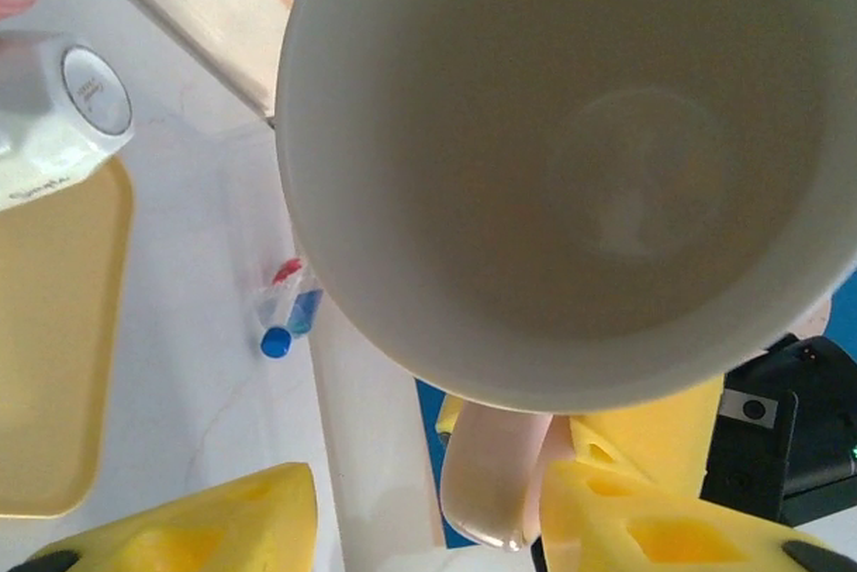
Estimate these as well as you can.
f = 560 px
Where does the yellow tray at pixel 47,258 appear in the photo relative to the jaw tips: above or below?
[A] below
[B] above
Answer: B
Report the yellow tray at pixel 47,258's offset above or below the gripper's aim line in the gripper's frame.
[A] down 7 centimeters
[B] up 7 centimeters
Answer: A
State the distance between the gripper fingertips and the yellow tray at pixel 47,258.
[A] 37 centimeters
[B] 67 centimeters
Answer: A
